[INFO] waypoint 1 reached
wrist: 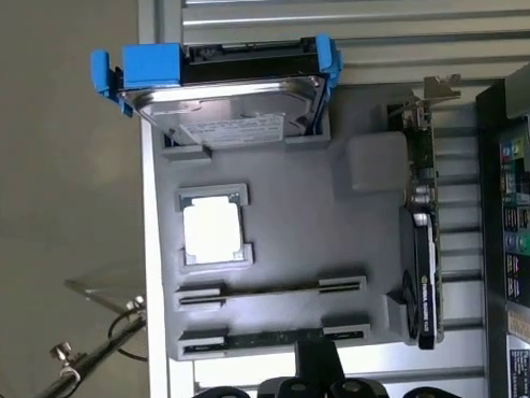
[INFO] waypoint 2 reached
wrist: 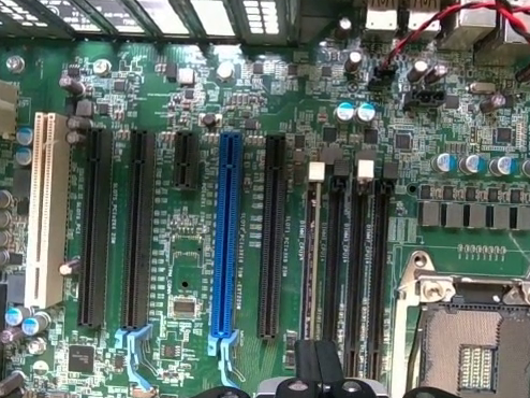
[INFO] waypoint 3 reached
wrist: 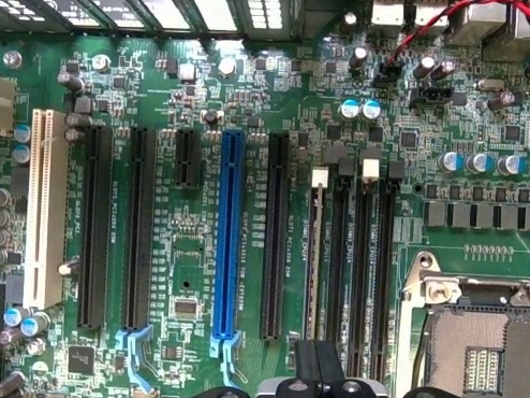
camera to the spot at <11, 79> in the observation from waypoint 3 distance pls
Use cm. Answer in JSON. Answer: {"answer_cm": 19.9}
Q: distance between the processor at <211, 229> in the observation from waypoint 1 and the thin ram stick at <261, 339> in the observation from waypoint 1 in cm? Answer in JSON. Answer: {"answer_cm": 9.4}
